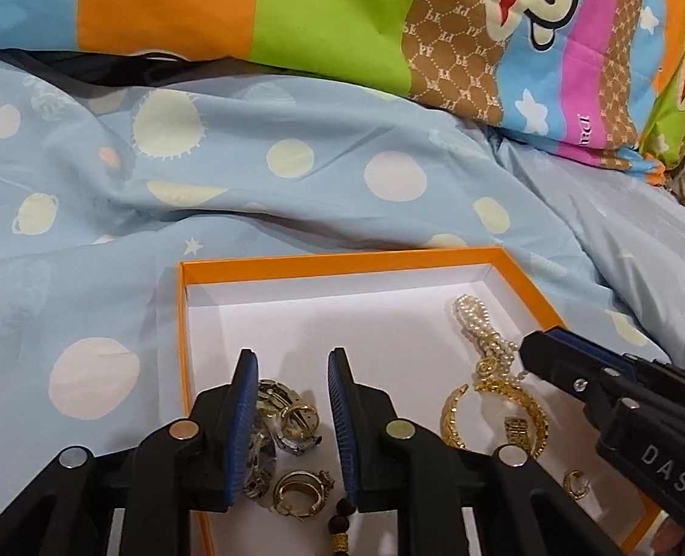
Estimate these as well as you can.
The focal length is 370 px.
Range to the point at (223, 215) in cm?
19.6 centimetres
In the actual world, the point at (223, 215) is how far from the point at (156, 141) in cm?
11.1 centimetres
Report the depth value at the point at (171, 364). In cm, please.
14.9 centimetres
Checking: how far is the point at (93, 185) from my camera right now in cm?
18.6 centimetres
Please report the distance between the lens and the point at (156, 141). In cm, please.
24.3 centimetres
Which is at a greater distance from the camera, the point at (288, 183) or the point at (68, 378)?
the point at (288, 183)
